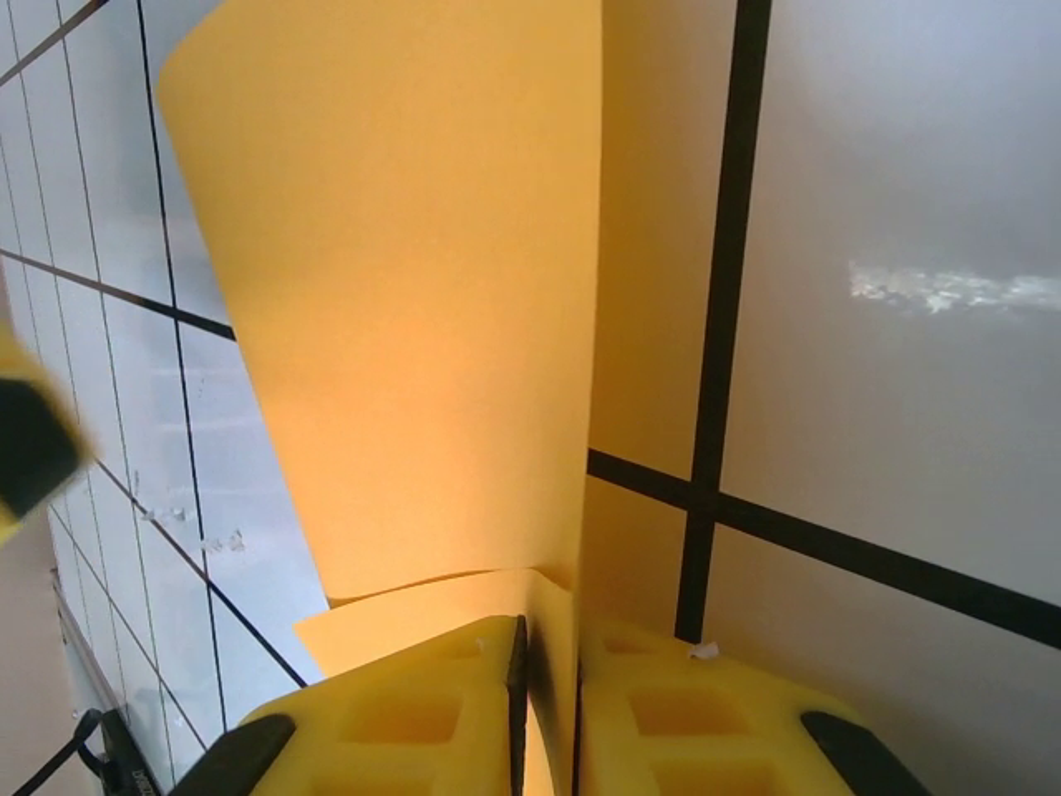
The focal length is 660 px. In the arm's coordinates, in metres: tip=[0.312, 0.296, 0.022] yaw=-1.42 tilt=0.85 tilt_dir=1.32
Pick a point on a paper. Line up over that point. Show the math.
Paper: at (415, 282)
Going straight down, the gripper lands at: (544, 646)
Offset right in the picture ~ -0.030 m
Offset up in the picture ~ 0.052 m
Picture right, in the arm's axes = (cos(yaw), sin(yaw)) = (cos(-1.42), sin(-1.42)) = (0.150, -0.989)
Picture up, in the arm's axes = (-sin(yaw), cos(yaw)) = (0.989, 0.150)
Move = offset right * picture right + offset up * picture up = -0.030 * (0.150, -0.989) + 0.052 * (0.989, 0.150) = (0.047, 0.037) m
New position = tip + move = (0.312, 0.296) + (0.047, 0.037) = (0.359, 0.333) m
Distance to move = sqrt(0.047**2 + 0.037**2) = 0.060 m
Already lined up (within 0.02 m)? 0.060 >= 0.02, so no
